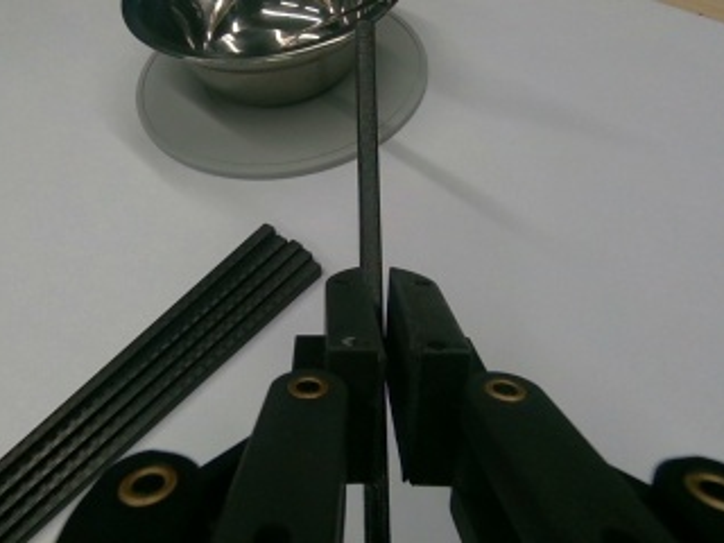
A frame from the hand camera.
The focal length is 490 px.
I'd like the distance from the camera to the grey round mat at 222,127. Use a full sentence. The grey round mat at 222,127 is at a depth of 24.3 centimeters.
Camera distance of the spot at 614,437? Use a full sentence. The camera's distance to the spot at 614,437 comes out to 16.6 centimeters.
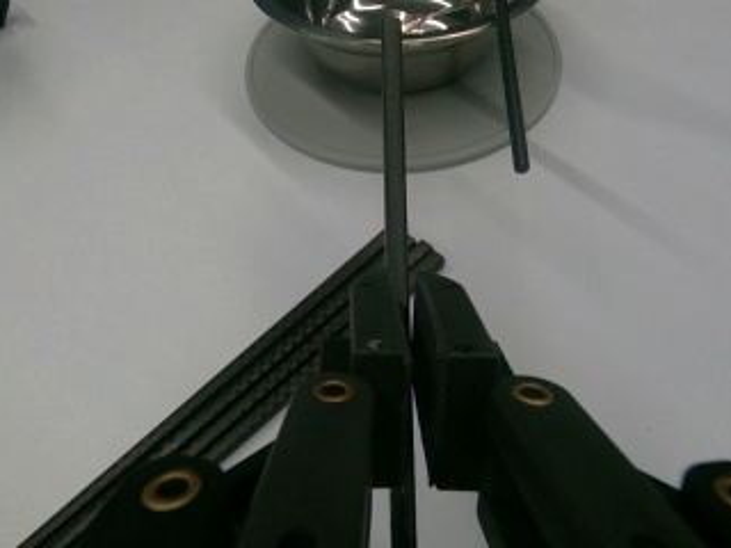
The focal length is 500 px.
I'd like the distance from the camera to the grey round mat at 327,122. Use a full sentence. The grey round mat at 327,122 is at a depth of 23.2 centimeters.
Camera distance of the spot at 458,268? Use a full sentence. The camera's distance to the spot at 458,268 comes out to 19.3 centimeters.
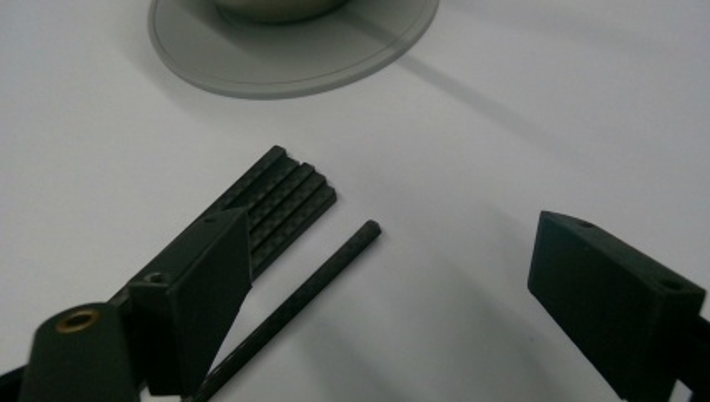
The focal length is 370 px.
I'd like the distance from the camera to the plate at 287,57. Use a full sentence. The plate at 287,57 is at a depth of 17.2 centimeters.
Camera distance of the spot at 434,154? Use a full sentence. The camera's distance to the spot at 434,154 comes out to 14.5 centimeters.
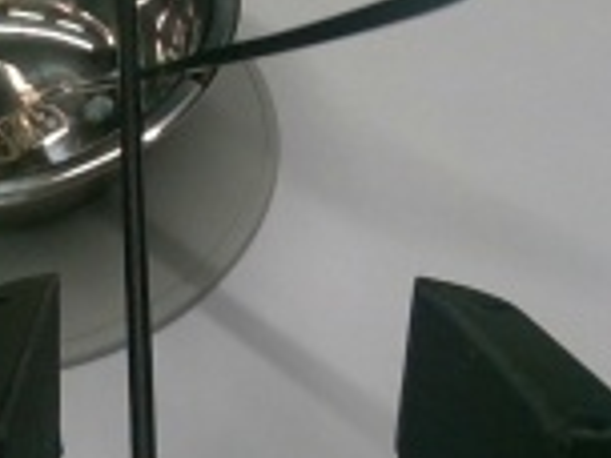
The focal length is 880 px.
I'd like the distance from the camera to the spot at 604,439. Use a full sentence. The spot at 604,439 is at a depth of 7.1 centimeters.
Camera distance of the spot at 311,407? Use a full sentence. The camera's distance to the spot at 311,407 comes out to 22.1 centimeters.
